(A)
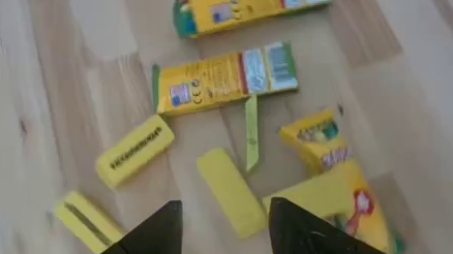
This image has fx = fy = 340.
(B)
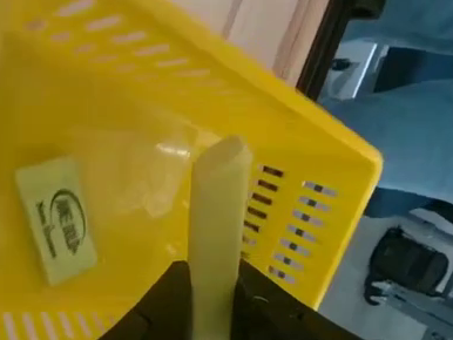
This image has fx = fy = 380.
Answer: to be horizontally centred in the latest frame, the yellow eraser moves right.
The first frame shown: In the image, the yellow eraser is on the left.
